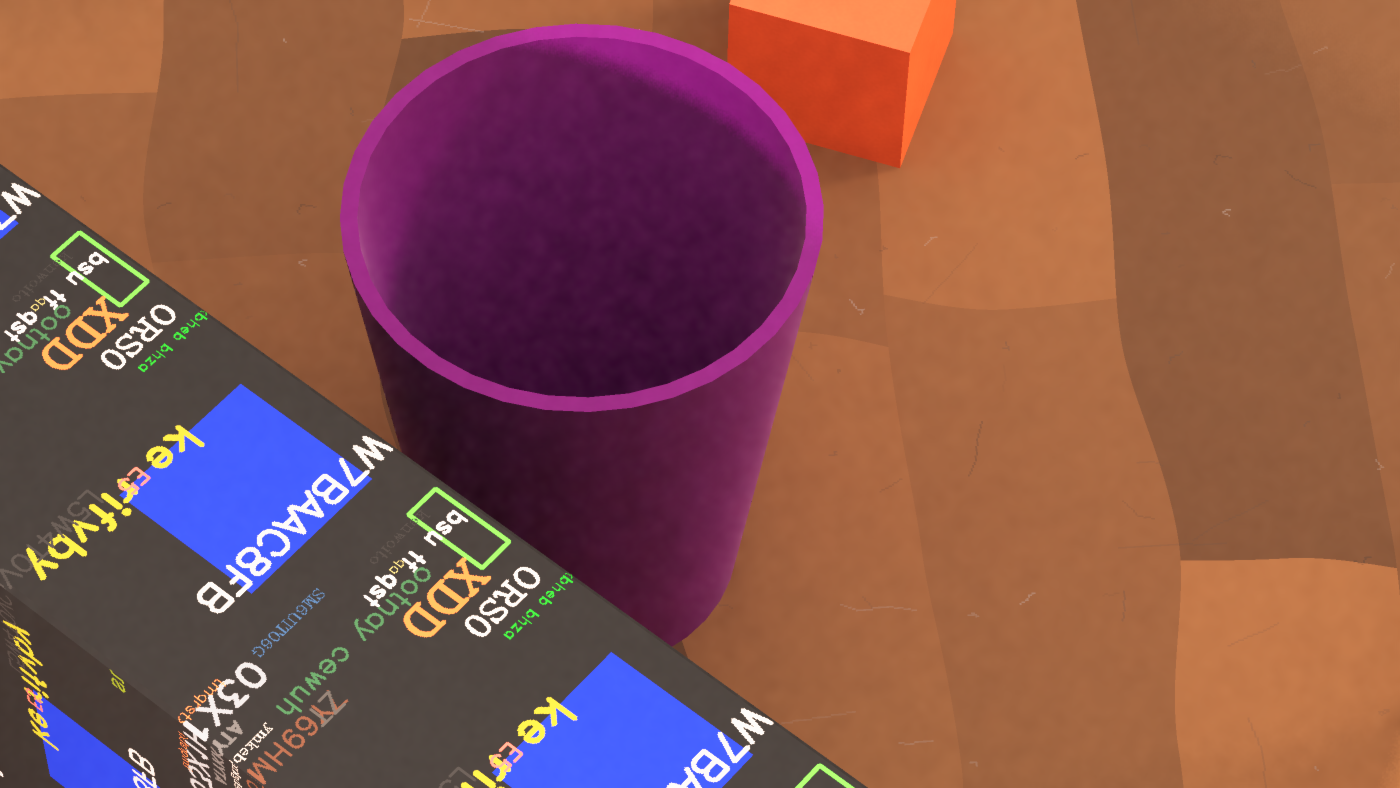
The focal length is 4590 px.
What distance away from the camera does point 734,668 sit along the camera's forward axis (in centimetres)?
87.0

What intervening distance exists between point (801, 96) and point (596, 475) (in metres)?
0.16

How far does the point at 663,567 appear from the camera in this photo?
0.84m

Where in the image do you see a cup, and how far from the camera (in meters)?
(589, 284), 0.869 meters

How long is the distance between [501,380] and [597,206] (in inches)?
1.86

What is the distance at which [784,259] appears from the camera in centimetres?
81.9

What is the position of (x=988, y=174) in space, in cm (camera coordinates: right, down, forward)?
(5.9, -4.5, 93.7)

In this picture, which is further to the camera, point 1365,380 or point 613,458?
point 1365,380

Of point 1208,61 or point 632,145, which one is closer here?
point 632,145

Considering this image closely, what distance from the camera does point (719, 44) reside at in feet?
3.13

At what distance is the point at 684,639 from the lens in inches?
34.38

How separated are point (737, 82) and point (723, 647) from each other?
118mm

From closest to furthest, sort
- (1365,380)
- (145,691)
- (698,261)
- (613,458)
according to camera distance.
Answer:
(145,691) → (613,458) → (698,261) → (1365,380)

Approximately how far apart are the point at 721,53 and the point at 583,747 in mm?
324

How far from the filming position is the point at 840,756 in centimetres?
85.9

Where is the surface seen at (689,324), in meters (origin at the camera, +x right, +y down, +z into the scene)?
(-0.002, -0.013, 0.867)

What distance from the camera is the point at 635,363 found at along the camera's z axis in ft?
2.90

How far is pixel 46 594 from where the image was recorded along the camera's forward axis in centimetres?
66.7
